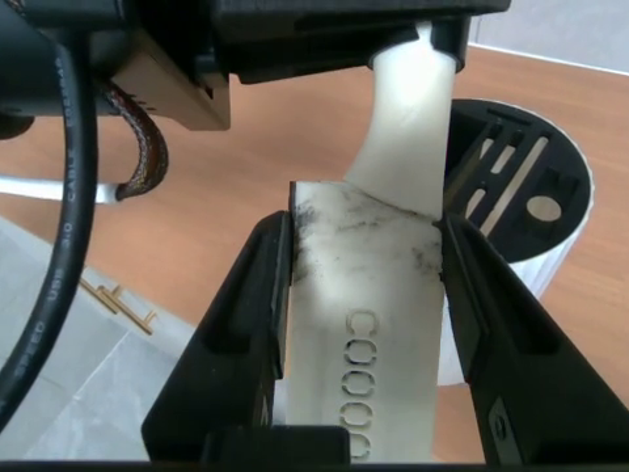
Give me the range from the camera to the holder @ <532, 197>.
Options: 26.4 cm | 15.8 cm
26.4 cm
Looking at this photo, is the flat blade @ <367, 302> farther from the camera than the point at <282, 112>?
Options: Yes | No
No
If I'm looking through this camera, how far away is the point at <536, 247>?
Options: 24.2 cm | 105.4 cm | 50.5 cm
24.2 cm
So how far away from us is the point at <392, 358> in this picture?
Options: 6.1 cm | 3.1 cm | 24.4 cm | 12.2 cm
12.2 cm
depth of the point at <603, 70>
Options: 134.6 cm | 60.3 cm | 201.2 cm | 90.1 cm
60.3 cm
